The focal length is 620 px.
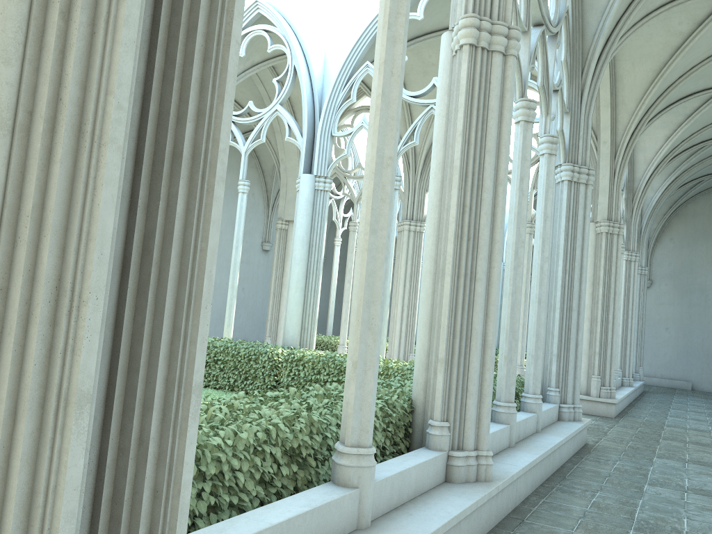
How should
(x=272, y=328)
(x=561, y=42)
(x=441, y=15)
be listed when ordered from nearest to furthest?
(x=561, y=42) < (x=441, y=15) < (x=272, y=328)

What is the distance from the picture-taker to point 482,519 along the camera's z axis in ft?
15.0

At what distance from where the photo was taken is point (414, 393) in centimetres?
512

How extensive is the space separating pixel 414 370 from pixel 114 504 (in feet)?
11.6

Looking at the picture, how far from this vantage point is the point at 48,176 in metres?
1.57

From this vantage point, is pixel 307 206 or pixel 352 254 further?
pixel 352 254

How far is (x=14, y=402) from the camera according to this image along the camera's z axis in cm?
153

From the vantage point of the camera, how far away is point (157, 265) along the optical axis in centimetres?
192

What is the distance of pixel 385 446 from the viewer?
467cm

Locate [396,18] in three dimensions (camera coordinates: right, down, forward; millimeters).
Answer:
(247, -1510, 3746)

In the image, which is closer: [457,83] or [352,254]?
[457,83]

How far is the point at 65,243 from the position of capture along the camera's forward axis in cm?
158

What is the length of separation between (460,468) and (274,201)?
19.5 meters

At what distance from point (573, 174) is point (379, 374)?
162 inches

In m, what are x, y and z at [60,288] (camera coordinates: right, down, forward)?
(-0.75, 0.06, 1.57)

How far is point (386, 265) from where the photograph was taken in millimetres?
3663

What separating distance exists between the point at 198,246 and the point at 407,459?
290cm

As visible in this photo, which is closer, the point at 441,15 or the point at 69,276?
the point at 69,276

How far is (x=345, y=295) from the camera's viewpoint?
53.0ft

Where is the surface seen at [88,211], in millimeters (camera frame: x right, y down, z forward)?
(-685, -142, 1580)

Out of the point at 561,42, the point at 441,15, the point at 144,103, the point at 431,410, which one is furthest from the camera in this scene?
the point at 441,15

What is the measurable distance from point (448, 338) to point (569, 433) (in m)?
3.73

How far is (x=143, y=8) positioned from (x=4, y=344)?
100cm
